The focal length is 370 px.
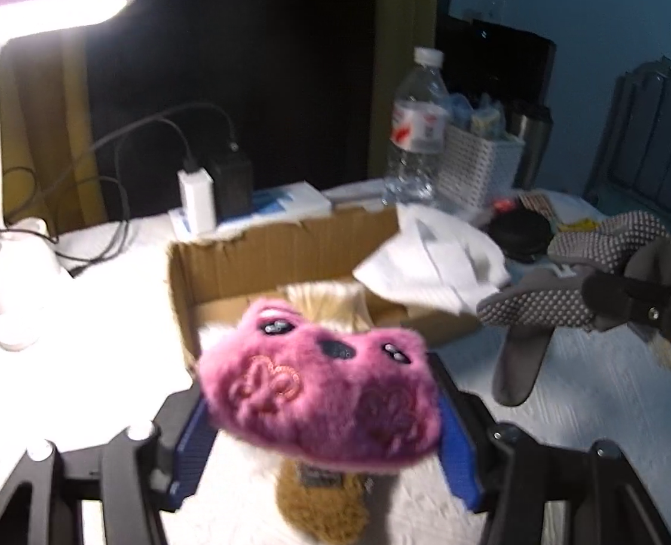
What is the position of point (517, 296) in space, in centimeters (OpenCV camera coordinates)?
(9.3, 1.2, 17.0)

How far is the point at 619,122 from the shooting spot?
56.83 inches

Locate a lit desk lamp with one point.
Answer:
[12, 18]

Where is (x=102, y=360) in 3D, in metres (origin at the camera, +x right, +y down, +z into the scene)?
(-0.190, 0.073, 0.250)

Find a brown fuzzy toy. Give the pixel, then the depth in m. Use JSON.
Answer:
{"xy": [323, 503], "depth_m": 0.170}

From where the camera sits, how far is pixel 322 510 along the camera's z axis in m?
0.167

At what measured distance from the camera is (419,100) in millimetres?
374

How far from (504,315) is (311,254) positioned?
200 millimetres

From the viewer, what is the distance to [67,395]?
0.707 ft

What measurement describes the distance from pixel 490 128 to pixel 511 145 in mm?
47

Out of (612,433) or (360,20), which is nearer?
(612,433)

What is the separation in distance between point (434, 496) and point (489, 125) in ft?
1.508

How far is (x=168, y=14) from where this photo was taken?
54.2 centimetres

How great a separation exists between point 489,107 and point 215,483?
55.0 cm

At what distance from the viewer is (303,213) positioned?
426mm

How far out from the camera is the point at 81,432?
0.197 meters

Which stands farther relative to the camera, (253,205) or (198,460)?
(253,205)

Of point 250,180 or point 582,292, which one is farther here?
point 250,180

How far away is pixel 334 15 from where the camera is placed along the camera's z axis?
0.801 metres

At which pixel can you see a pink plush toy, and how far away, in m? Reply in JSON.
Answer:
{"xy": [318, 389], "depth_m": 0.088}
